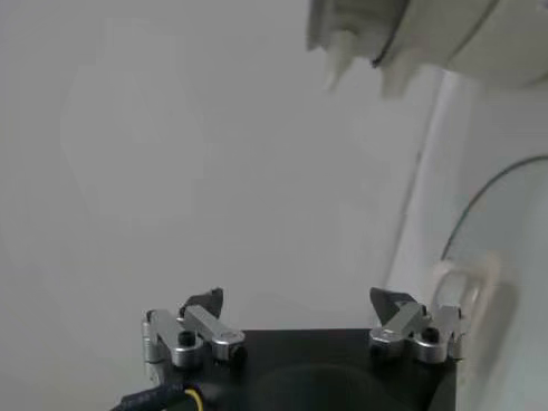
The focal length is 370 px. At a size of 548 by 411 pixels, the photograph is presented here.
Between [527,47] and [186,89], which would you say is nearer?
[527,47]

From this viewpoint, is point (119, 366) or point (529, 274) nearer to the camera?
point (529, 274)

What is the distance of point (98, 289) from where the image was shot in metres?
0.74

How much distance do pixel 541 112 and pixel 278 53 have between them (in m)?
0.43

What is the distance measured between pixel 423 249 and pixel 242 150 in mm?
351

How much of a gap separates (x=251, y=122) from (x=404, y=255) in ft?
1.16

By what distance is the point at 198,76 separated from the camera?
2.160ft

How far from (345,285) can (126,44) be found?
1.951 feet

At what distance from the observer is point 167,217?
0.71m

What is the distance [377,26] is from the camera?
29.4 centimetres

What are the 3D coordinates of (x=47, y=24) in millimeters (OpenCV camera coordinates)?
(-412, -329, 666)

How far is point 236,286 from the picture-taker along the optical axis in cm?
71.2

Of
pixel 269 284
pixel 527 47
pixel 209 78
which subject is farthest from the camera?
pixel 269 284

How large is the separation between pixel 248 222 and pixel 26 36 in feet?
1.74

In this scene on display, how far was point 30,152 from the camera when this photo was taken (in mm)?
706

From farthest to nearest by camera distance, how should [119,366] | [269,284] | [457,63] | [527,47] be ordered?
[119,366] > [269,284] > [457,63] > [527,47]

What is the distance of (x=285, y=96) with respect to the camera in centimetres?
65.1

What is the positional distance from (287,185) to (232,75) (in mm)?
219

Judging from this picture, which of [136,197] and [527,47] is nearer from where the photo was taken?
[527,47]

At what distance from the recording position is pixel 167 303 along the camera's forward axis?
0.73m

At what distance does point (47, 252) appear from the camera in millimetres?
737

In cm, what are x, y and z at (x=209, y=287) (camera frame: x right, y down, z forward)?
(-12.7, 16.0, 71.9)

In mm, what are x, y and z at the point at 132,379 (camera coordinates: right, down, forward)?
(-300, 366, 768)
